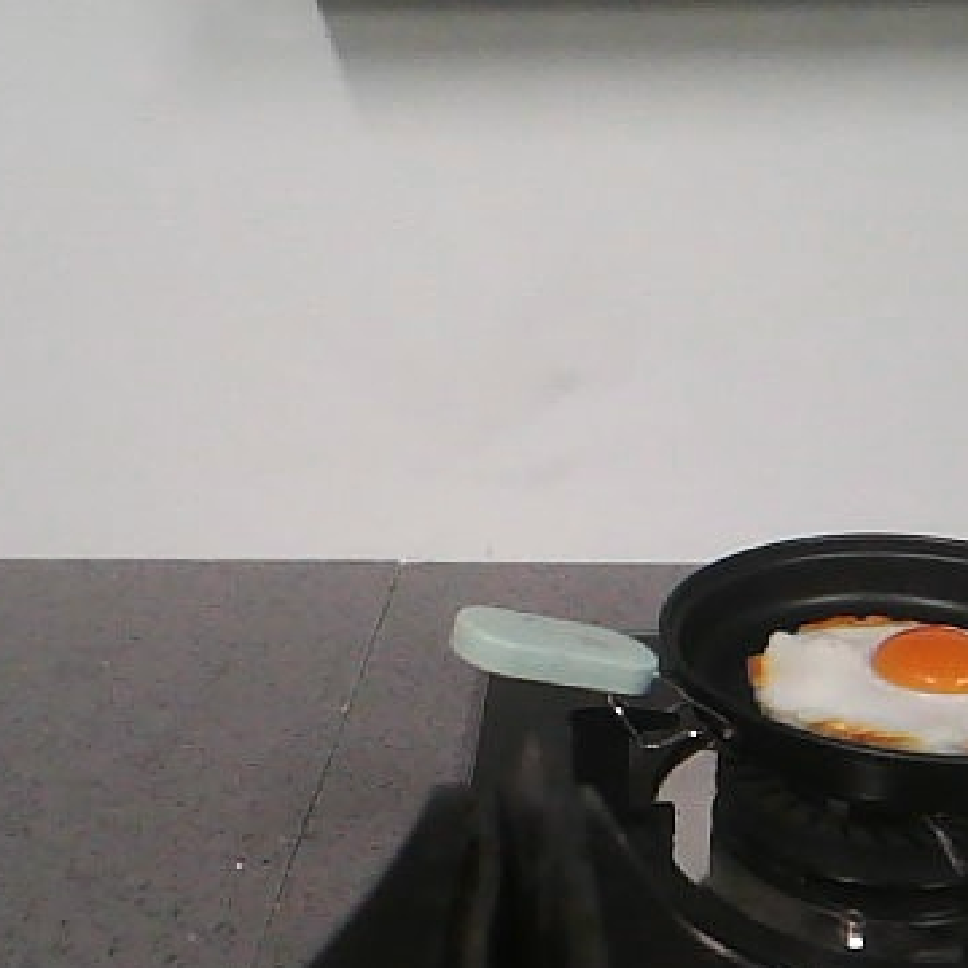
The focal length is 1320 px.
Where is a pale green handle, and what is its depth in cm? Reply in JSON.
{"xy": [506, 641], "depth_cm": 37.7}
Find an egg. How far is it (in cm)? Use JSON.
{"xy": [888, 681], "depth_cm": 43.6}
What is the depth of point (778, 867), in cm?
43.4
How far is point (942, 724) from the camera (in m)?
0.41
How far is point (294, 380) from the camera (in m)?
0.69
